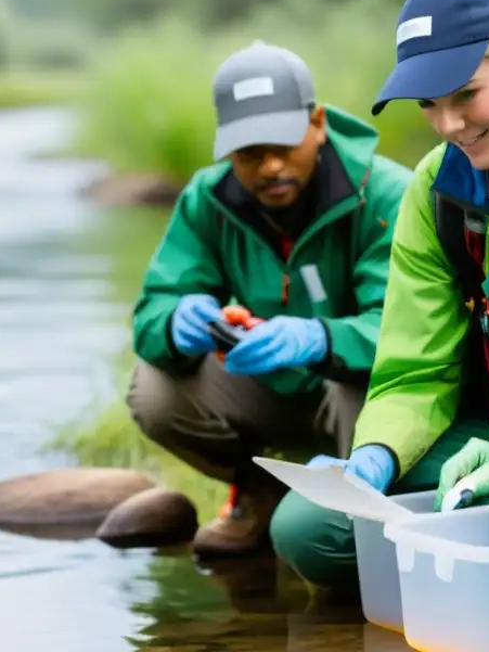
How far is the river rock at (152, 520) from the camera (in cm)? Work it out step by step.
Endpoints: (97, 529), (197, 526)
Real size ≈ 25.7 cm
Size in pixels = √((197 − 97)² + (529 − 526)²) = 100 px
Focal length ≈ 1560 px
Distance = focal length × real size / size in pixels = 1560 × 25.7 / 100 = 400.9 cm
